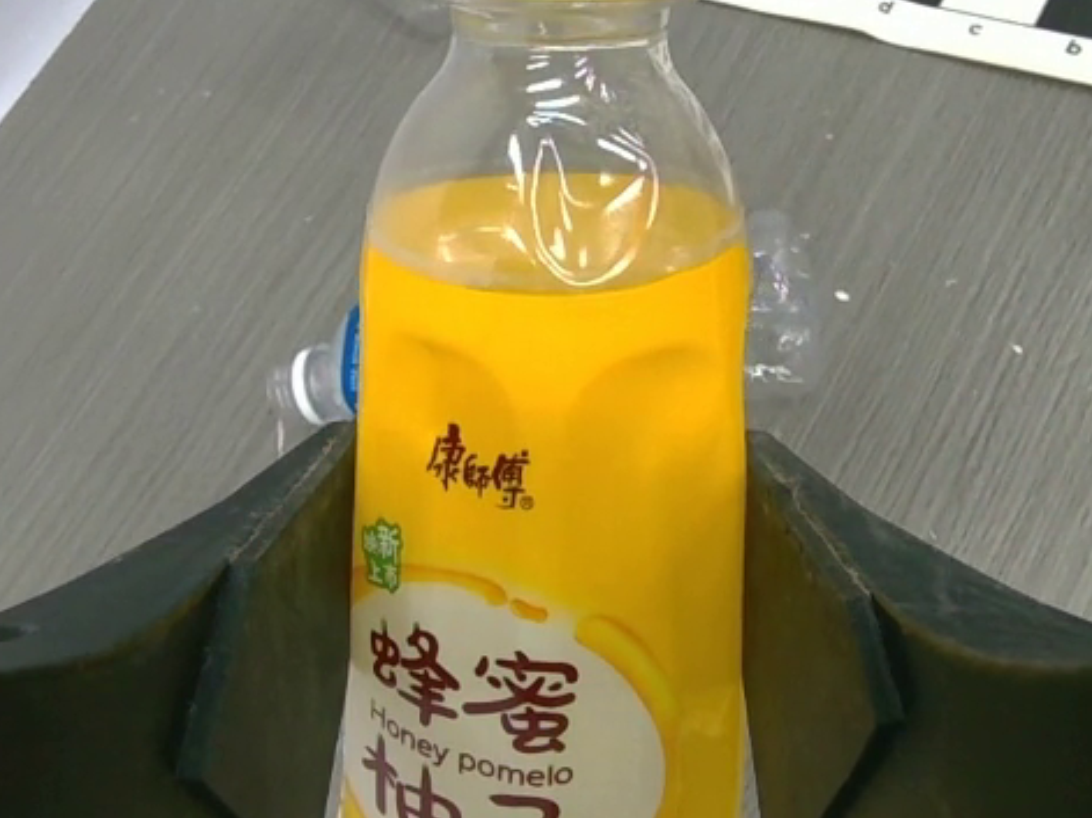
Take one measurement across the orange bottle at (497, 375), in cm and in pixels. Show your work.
True size ≈ 4.5 cm
Opposite edges: (365, 375), (743, 375)
Size in the image = 743 − 365 = 378 px
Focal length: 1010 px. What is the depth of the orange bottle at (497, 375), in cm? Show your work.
Distance = focal length × true size ÷ size in the image = 1010 × 4.5 ÷ 378 = 12.0 cm
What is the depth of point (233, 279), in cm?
48.3
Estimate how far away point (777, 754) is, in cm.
10.8
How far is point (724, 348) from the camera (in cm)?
11.6
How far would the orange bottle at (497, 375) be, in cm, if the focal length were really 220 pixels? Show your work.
Distance = focal length × true size ÷ size in the image = 220 × 4.5 ÷ 378 = 2.6 cm
